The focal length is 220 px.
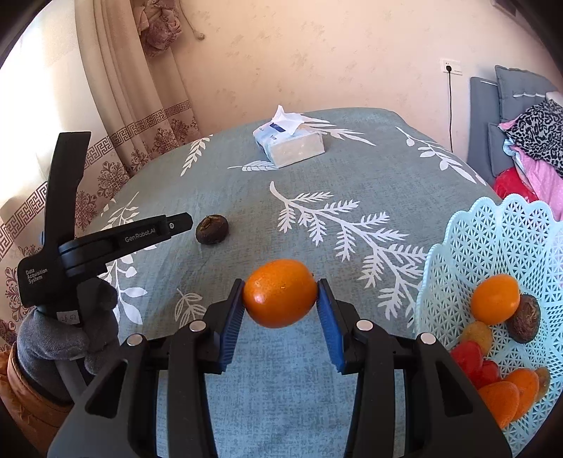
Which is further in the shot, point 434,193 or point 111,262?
point 111,262

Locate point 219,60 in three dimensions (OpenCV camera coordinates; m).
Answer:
(-0.310, -0.880, 0.826)

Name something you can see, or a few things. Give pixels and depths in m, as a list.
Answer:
- leaf-print cloth (352,183): 0.270 m

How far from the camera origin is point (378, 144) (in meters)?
0.335

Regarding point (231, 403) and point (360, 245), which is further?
point (360, 245)

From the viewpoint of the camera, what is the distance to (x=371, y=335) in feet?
0.229

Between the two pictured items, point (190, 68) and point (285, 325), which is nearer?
point (285, 325)

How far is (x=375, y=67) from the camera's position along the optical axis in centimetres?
80.3

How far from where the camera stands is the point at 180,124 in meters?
0.974

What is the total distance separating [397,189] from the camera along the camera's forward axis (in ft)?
0.790

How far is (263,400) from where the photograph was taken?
0.374ft

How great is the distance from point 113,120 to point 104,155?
128mm

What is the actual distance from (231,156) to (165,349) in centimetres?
43.0

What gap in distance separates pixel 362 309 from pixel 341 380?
2.26 inches

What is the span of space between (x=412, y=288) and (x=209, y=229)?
8.62 inches

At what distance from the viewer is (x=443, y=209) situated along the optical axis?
19.4 centimetres

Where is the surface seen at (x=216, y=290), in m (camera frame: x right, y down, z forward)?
(-0.060, 0.057, 0.198)

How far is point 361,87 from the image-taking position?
2.925ft
